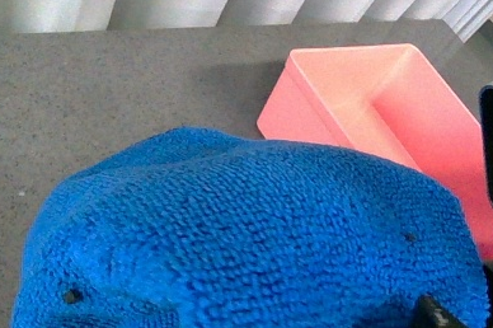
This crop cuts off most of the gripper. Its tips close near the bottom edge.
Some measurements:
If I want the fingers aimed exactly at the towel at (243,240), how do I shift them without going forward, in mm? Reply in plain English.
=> 13 mm to the left and 22 mm up.
